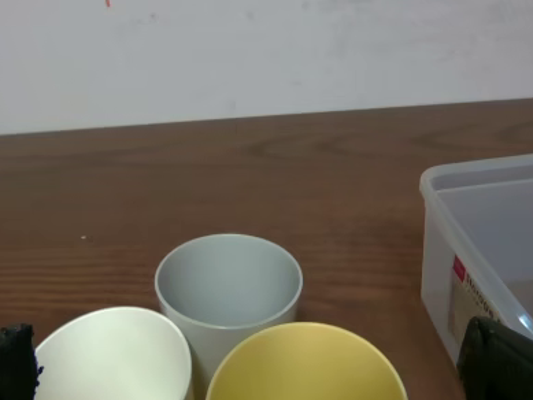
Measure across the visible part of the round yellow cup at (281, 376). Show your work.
Real size ≈ 7.5 cm
Edges: (214, 376), (398, 376)
Size in the image = 398 - 214 = 184 px
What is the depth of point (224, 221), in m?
0.416
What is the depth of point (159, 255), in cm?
38.4
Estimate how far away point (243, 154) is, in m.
0.526
